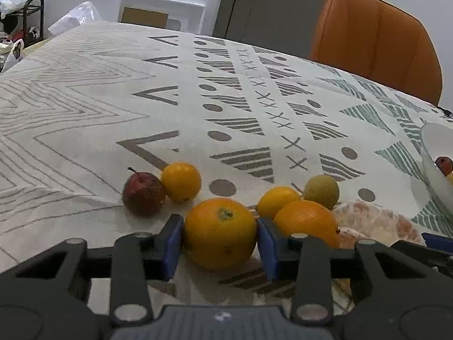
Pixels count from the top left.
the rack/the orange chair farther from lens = The rack.
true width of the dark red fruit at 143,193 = 1.0 inches.
